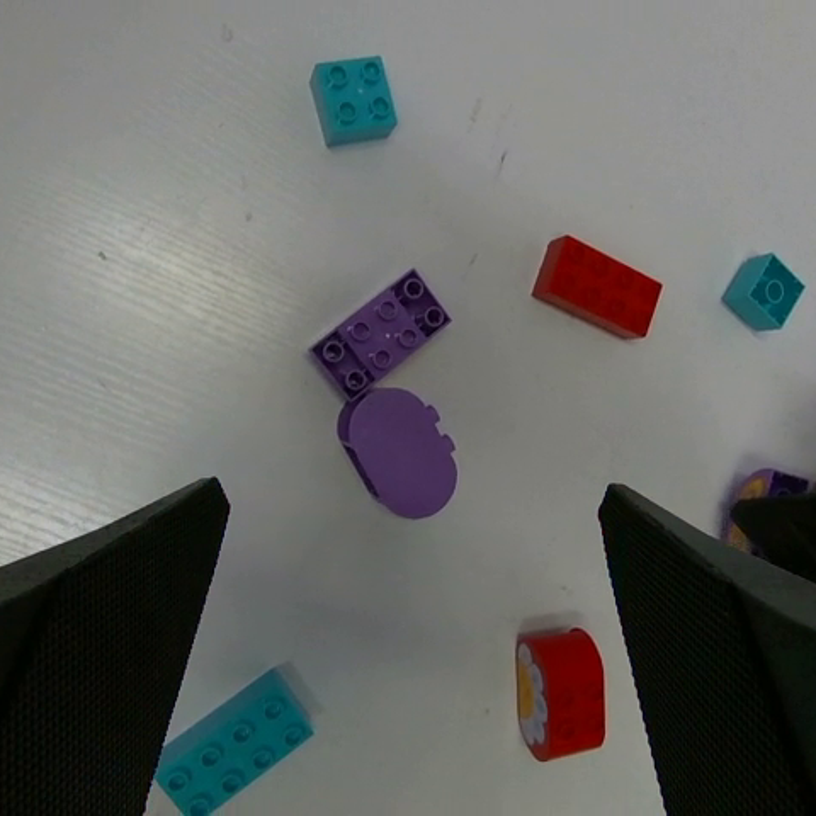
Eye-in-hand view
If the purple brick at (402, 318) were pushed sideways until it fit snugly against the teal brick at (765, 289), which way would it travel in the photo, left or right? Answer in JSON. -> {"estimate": "right"}
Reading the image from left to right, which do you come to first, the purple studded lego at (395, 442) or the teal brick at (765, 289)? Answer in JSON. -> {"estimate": "the purple studded lego"}
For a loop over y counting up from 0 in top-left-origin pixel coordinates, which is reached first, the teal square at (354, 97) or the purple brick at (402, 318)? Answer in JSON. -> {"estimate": "the teal square"}
